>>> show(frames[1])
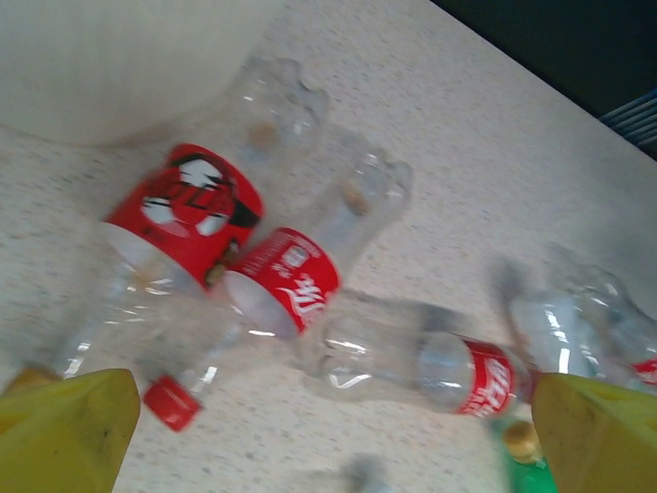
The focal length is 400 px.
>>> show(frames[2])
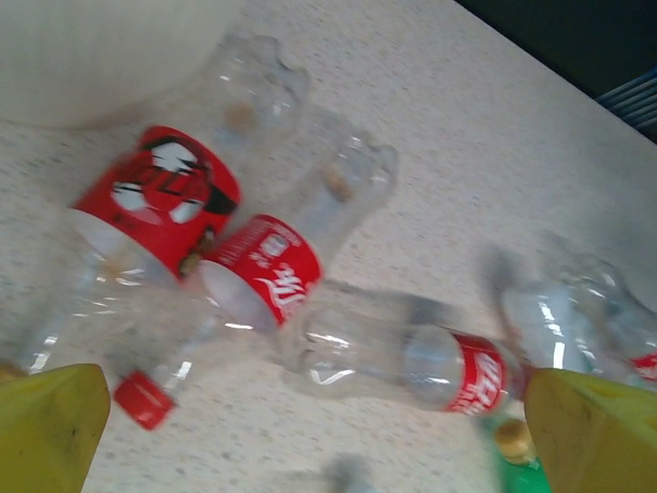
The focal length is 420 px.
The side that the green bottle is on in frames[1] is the right.
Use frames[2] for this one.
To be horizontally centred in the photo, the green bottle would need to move left.
